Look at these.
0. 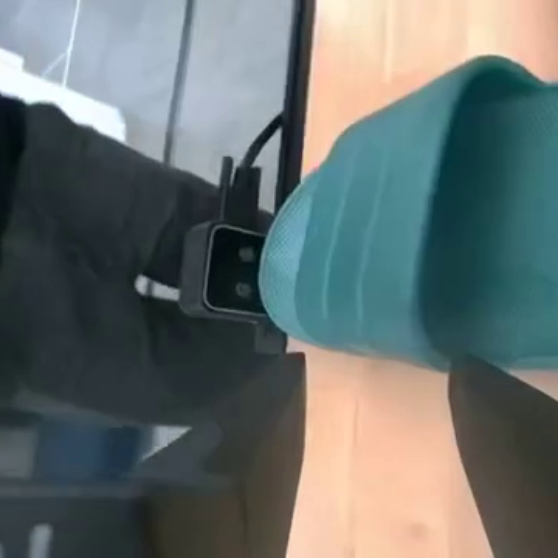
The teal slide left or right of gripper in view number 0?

right

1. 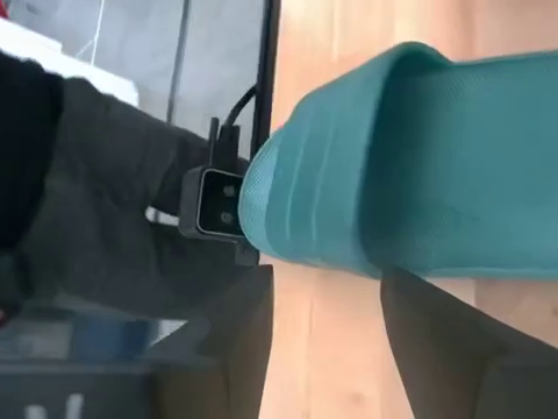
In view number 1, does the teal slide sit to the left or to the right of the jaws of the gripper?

right

